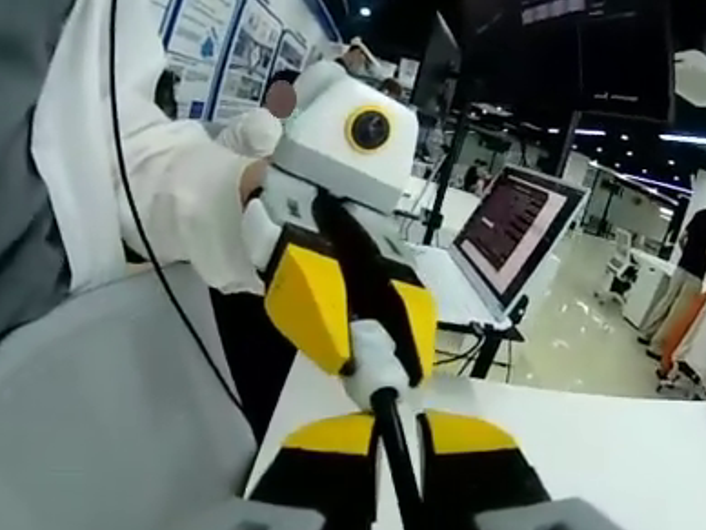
How far is the point at <539, 465> from where the picture was taken?
~1.5 feet.
The point at <230, 26> — depth?
~7.2 feet.
What's the spatial distance between the point at <539, 465> and the point at <279, 305>?
~1.7 feet.
Looking at this photo, what's the depth of the point at <474, 492>?
~0.2 feet.
From the camera, how far is the point at <688, 339>?
~6.1 feet.
